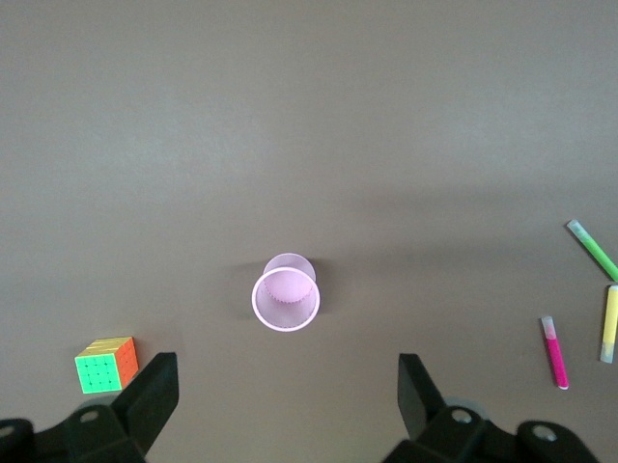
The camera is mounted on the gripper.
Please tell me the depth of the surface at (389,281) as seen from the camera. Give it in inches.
23.4 inches

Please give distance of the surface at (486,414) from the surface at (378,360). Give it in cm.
21.8 centimeters

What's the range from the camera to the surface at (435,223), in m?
0.580 meters

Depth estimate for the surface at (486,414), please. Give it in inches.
25.2 inches

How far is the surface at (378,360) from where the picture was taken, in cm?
61.9 centimeters

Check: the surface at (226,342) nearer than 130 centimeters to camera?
Yes

